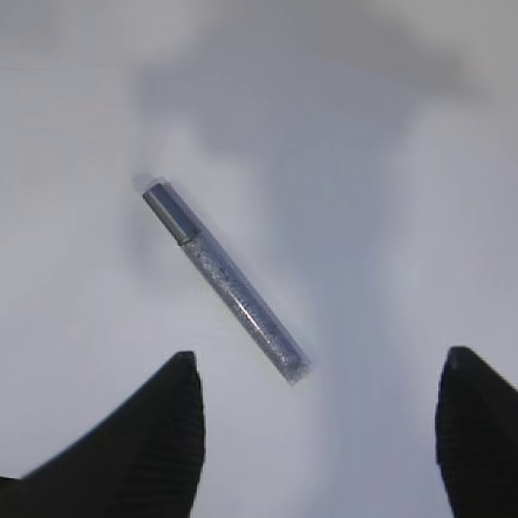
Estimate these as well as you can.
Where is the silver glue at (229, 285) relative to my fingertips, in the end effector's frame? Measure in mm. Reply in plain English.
Go 44 mm left, 71 mm down and 168 mm forward.

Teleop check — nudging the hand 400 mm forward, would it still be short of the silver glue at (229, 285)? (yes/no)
No

